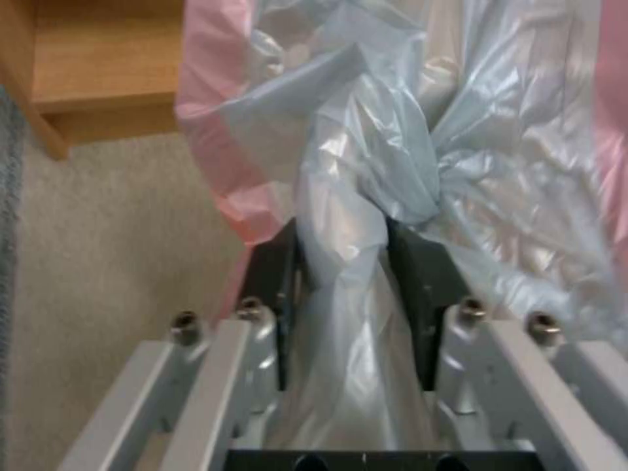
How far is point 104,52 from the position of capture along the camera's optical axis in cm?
34.7

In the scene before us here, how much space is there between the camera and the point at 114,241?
35.3 centimetres

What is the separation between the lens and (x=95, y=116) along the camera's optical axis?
1.153 ft

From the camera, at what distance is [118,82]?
339mm

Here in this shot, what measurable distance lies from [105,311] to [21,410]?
3.51 inches

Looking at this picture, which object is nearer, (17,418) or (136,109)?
(17,418)

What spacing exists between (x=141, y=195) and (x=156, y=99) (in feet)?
0.28

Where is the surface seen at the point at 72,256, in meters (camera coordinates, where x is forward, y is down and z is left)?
(0.339, 0.018, 0.259)

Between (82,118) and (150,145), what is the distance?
0.232ft

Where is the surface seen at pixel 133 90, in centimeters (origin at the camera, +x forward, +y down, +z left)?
(33.9, -11.5, 19.3)

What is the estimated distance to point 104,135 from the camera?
0.38m

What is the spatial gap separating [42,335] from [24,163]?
15.5 cm

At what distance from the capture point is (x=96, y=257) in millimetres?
344

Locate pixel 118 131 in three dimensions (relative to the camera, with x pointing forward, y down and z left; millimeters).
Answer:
(378, -91, 233)

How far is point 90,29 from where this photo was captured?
1.158ft

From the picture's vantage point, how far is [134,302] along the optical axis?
1.117 feet

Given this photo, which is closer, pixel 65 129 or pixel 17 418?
pixel 17 418

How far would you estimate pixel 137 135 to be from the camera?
0.39 metres

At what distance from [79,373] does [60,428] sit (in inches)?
1.45

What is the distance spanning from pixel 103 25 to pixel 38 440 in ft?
1.06

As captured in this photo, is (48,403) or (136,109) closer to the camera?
(48,403)
